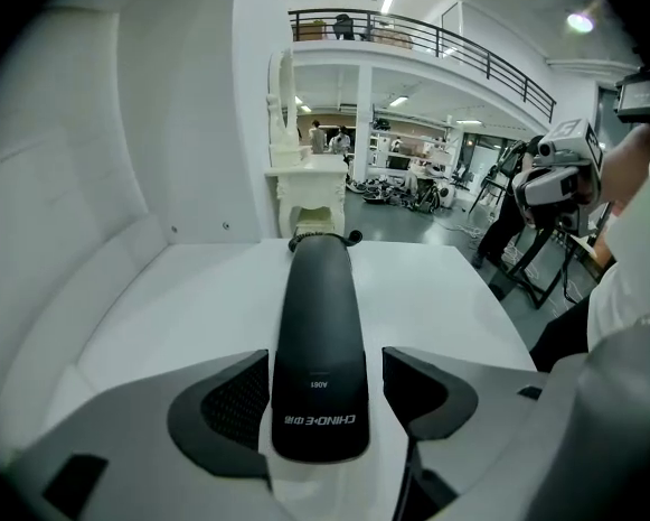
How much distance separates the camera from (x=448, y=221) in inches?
84.35

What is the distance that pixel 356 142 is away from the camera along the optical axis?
8.950 ft

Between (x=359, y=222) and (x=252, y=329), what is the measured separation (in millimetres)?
1970

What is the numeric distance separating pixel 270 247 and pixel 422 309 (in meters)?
0.241

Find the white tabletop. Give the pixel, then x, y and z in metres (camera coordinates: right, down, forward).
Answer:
(446,297), at (0.160, 0.047, 0.191)

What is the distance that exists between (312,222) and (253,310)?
3.198 feet

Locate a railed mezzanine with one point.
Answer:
(446,45)

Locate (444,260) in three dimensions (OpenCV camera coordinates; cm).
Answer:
(19.9, -0.2, 24.7)

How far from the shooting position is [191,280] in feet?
0.699

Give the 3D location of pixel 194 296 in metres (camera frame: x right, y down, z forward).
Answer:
(-0.176, 0.047, 0.190)

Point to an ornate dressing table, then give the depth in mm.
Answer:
(307, 189), 895 mm

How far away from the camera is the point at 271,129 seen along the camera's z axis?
2.629ft

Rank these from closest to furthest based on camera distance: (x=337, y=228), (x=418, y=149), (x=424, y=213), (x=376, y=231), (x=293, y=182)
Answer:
(x=293, y=182)
(x=337, y=228)
(x=376, y=231)
(x=424, y=213)
(x=418, y=149)

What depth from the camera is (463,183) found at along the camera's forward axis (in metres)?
3.864

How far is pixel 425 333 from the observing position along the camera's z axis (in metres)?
0.156

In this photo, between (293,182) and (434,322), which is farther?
(293,182)

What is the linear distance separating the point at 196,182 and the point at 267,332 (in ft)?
0.818

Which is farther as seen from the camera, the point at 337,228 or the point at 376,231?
the point at 376,231

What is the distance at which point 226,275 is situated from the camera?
0.729 feet

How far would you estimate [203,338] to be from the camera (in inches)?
5.75
